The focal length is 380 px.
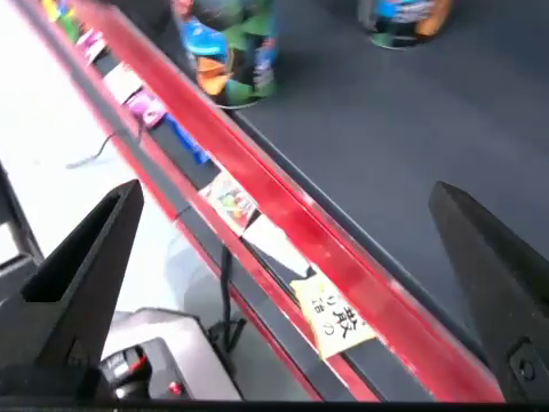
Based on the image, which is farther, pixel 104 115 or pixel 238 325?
pixel 104 115

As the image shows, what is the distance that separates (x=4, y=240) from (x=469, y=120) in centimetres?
47.8

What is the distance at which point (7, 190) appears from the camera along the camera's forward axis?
0.469 meters

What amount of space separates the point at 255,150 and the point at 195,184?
49.8cm

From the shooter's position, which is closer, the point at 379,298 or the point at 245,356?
the point at 379,298

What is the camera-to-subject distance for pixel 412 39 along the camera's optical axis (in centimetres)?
30.2

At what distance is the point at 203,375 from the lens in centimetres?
83.9

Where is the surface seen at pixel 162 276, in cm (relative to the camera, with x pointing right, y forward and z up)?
(-36.2, 119.9, -22.8)

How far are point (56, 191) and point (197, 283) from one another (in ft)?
2.325

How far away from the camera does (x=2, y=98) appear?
164.2cm

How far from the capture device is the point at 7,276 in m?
0.405

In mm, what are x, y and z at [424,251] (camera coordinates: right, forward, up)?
(87, 225, -27)

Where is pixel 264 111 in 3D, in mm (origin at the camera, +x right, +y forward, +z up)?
(-8, 283, 71)

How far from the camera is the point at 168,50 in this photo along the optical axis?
33.1 cm

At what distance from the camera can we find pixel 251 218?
27.25 inches

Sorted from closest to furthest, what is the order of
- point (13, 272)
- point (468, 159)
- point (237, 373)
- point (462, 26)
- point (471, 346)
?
1. point (471, 346)
2. point (468, 159)
3. point (462, 26)
4. point (13, 272)
5. point (237, 373)

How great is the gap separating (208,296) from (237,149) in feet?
3.076

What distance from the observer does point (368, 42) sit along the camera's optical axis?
315mm

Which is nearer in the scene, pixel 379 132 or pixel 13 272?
pixel 379 132

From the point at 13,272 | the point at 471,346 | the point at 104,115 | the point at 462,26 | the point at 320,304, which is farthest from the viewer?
the point at 104,115

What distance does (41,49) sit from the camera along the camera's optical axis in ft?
5.704

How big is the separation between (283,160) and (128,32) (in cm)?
22.1

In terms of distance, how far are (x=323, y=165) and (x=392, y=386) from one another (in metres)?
0.452
